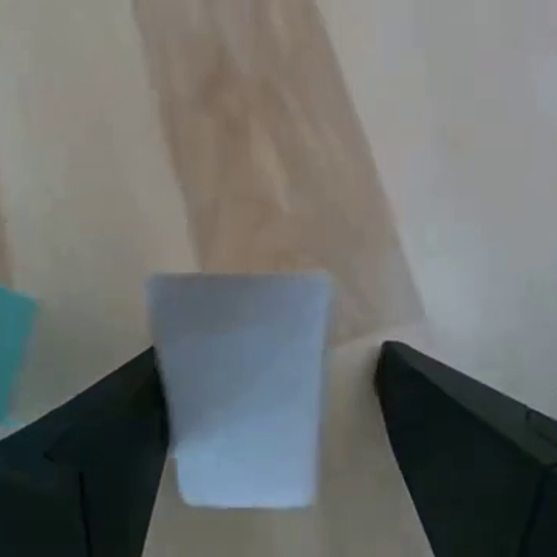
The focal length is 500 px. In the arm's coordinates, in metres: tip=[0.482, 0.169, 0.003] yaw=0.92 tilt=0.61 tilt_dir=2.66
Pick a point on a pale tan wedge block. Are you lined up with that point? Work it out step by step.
Pale tan wedge block: at (242, 389)
Where the gripper would land if it went straight down: (284, 365)
Error right in the picture ≈ -0.007 m
Error up in the picture ≈ -0.005 m
Picture right, in the arm's axes = (cos(yaw), sin(yaw)) = (cos(0.92), sin(0.92)) = (0.606, 0.796)
Picture up, in the arm's axes = (-sin(yaw), cos(yaw)) = (-0.796, 0.606)
Move = error right × picture right + error up × picture up = -0.007 × (0.606, 0.796) + (-0.005) × (-0.796, 0.606) = (0.000, -0.009) m
New position = tip + move = (0.482, 0.169) + (0.000, -0.009) = (0.482, 0.160) m
Distance to move = √(0.000² + (-0.009)²) = 0.009 m
Lined up (within 0.02 m)? 0.009 < 0.02, so yes
